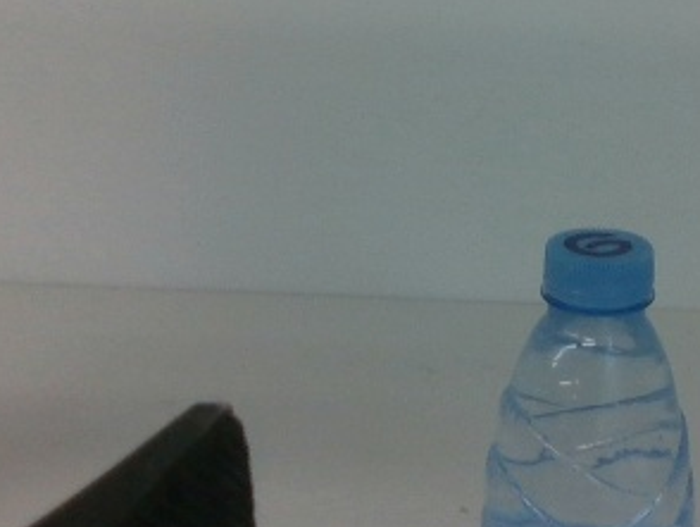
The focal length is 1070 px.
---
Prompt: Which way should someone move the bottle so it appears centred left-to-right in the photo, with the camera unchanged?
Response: Left.

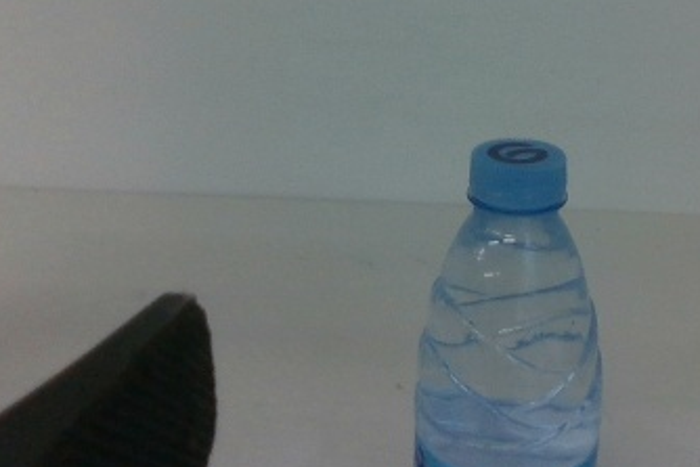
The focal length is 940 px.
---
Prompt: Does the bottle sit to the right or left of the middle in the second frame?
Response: Right.

